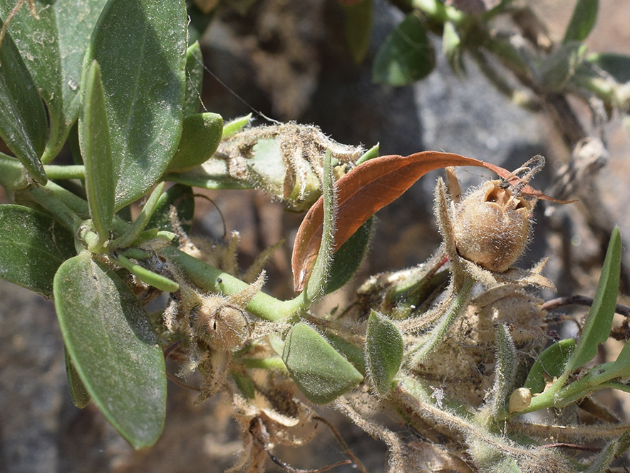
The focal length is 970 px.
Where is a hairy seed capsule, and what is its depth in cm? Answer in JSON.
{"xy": [493, 225], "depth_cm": 11.9}
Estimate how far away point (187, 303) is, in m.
0.124
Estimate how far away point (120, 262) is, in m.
0.124
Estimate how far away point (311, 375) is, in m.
0.116
